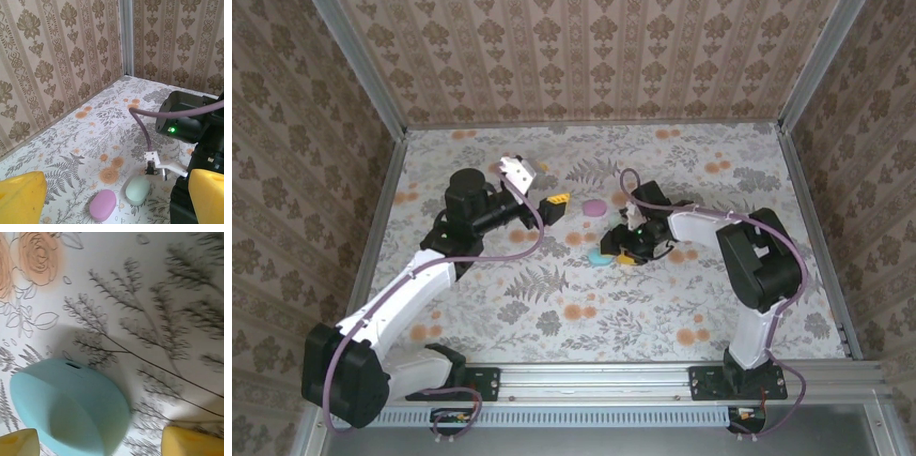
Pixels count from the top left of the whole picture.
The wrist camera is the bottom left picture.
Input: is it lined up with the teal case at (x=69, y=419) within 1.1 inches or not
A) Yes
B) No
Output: A)
